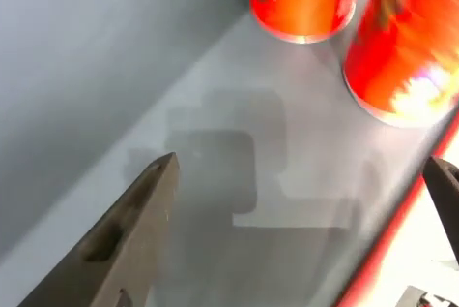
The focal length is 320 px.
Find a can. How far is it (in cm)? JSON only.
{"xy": [301, 20], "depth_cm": 18.1}
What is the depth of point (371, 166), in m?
0.171
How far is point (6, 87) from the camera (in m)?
0.187
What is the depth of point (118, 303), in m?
0.075
